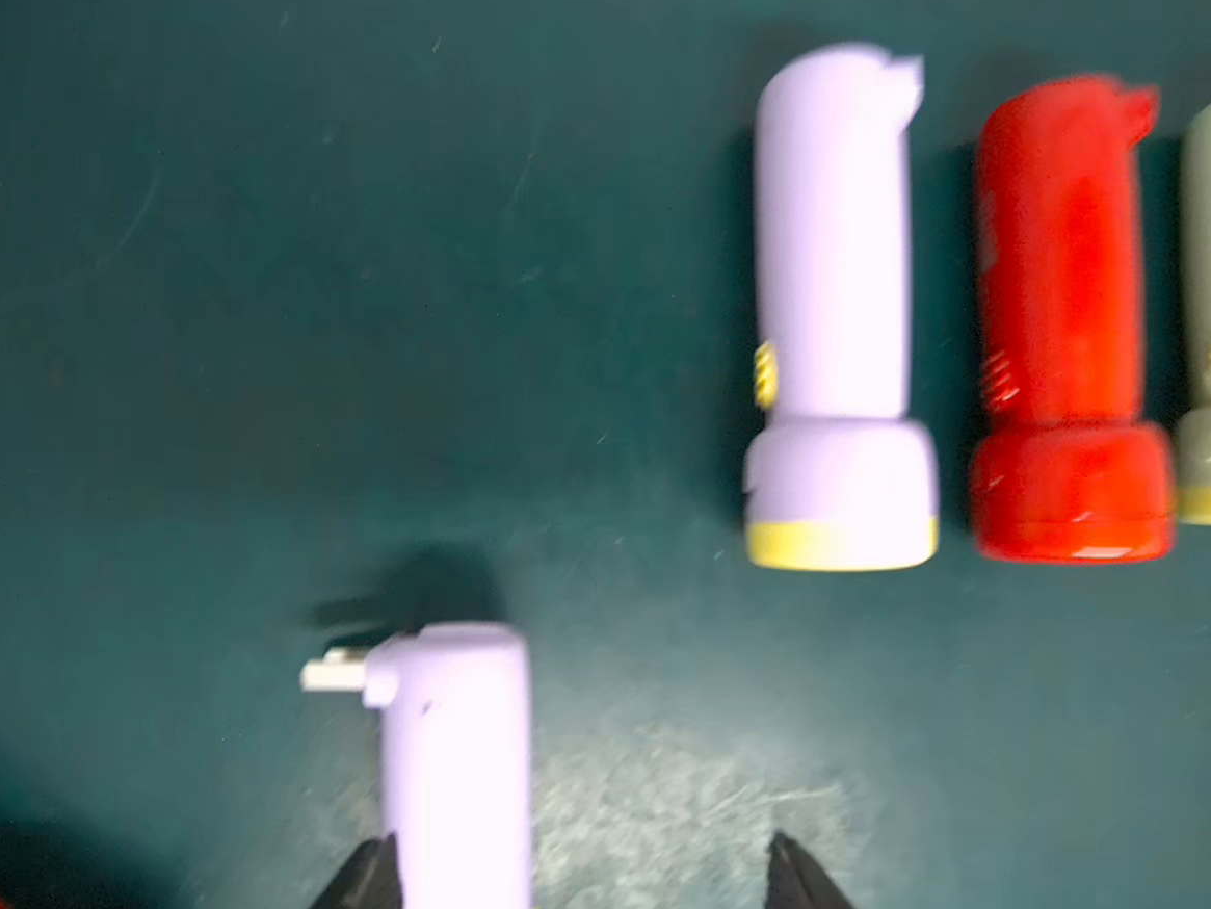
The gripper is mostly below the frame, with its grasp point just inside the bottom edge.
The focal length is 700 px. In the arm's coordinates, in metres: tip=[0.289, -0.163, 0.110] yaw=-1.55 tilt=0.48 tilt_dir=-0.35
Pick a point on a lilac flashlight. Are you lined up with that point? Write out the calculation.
Lilac flashlight: pixel (458, 835)
Where the gripper would land: (530, 709)
Gap right in the image ≈ -0.016 m
Gap up in the image ≈ -0.024 m
Image right, in the arm's axes = (cos(yaw), sin(yaw)) = (cos(-1.55), sin(-1.55)) = (0.021, -1.000)
Image up, in the arm's axes = (-sin(yaw), cos(yaw)) = (1.000, 0.021)
Move = gap right * image right + gap up * image up = -0.016 * (0.021, -1.000) + (-0.024) * (1.000, 0.021) = (-0.024, 0.015) m
Goal = tip + move = (0.289, -0.163) + (-0.024, 0.015) = (0.265, -0.148) m
Length of the move = sqrt((-0.024)^2 + 0.015^2) = 0.028 m
Lined up (within 0.02 m)? 0.028 >= 0.02, so no
